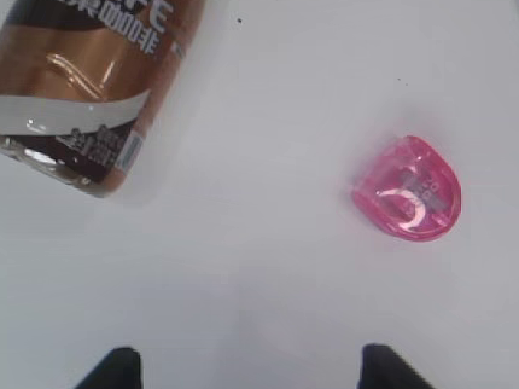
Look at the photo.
Is the pink pencil sharpener's width under 63 mm? (Y/N) Y
In terms of distance to the camera, which is greater: the pink pencil sharpener or the coffee? Tell me briefly. The pink pencil sharpener, by depth.
